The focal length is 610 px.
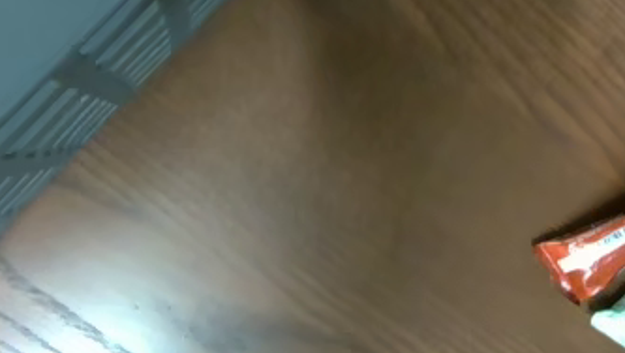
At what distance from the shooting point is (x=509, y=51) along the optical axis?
15.15 inches

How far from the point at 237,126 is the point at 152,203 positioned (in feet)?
0.21

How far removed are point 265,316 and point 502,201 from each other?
164mm

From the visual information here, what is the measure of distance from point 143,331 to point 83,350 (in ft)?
0.10

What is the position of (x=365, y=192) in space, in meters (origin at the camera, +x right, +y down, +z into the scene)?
(0.033, 0.010, 0.375)

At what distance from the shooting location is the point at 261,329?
0.37 meters

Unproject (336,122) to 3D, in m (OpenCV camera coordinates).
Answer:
(0.016, -0.032, 0.373)

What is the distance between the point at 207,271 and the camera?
36.5 cm

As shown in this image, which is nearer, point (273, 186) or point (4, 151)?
point (4, 151)

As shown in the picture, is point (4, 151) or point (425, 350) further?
point (425, 350)

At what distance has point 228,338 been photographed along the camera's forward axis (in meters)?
0.37

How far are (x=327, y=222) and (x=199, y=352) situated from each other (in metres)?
0.10

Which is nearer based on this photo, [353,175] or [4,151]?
[4,151]

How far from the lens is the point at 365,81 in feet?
1.23

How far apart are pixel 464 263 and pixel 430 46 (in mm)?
140

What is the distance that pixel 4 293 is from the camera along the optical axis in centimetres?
35.4

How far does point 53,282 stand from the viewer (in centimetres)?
35.6

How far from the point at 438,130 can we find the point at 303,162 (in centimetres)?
8.7

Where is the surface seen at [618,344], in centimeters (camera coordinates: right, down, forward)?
(21.2, 11.7, 39.2)

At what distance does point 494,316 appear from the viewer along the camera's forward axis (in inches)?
15.07

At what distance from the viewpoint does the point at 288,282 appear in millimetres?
369
